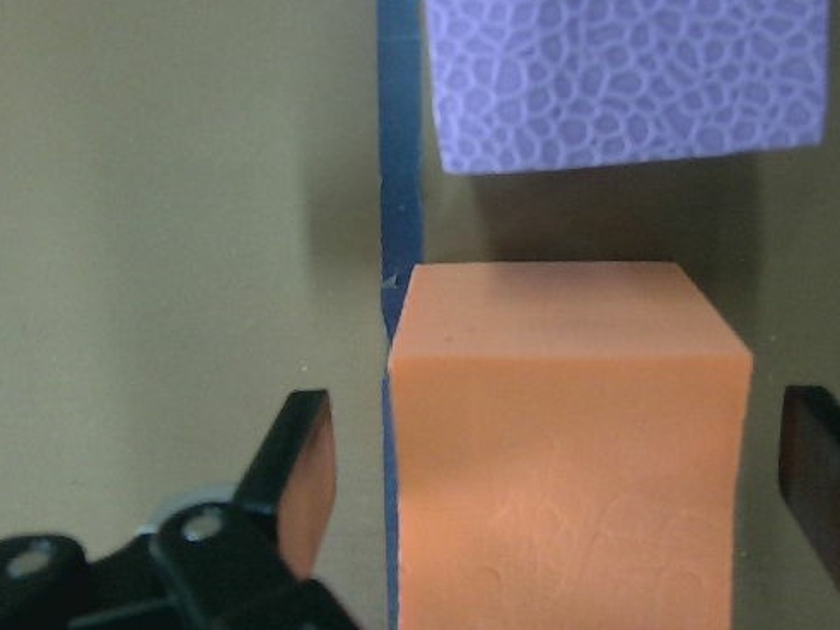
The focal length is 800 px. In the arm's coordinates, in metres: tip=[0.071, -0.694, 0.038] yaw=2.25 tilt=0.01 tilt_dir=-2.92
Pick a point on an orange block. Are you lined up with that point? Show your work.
Orange block: at (562, 408)
Spot straight below the gripper: (556, 411)
Error right in the picture ≈ 0.000 m
Error up in the picture ≈ 0.011 m
Picture right, in the arm's axes = (cos(yaw), sin(yaw)) = (cos(2.25), sin(2.25)) = (-0.628, 0.778)
Picture up, in the arm's axes = (-sin(yaw), cos(yaw)) = (-0.778, -0.628)
Move = error right × picture right + error up × picture up = 0.000 × (-0.628, 0.778) + 0.011 × (-0.778, -0.628) = (-0.009, -0.007) m
Target = tip + move = (0.071, -0.694) + (-0.009, -0.007) = (0.062, -0.701) m
Distance to move = √((-0.009)² + (-0.007)²) = 0.011 m
Lined up (within 0.02 m)? 0.011 < 0.02, so yes
